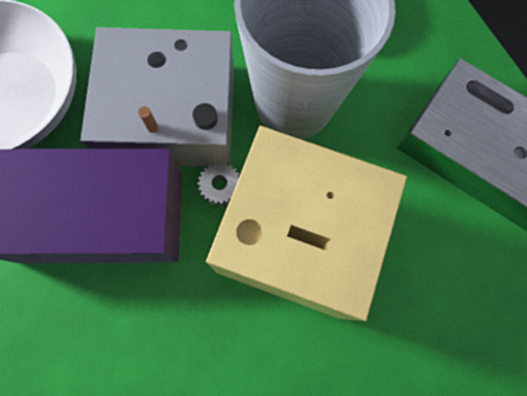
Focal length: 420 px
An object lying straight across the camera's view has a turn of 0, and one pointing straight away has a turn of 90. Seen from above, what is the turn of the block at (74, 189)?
0°
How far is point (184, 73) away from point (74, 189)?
3.9 inches
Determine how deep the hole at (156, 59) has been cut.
0.5 inches
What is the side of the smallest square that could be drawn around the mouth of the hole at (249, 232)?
0.5 inches
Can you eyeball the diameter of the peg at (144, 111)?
0.3 inches
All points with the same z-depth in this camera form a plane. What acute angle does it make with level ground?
15°
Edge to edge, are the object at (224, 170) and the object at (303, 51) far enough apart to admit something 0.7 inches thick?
yep
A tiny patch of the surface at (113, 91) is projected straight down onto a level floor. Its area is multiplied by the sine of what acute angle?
90°
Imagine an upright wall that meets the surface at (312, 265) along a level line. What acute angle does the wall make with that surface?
90°
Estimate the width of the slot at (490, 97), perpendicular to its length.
0.5 inches
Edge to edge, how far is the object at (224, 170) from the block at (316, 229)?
0.2 inches
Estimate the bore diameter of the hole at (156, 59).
0.5 inches
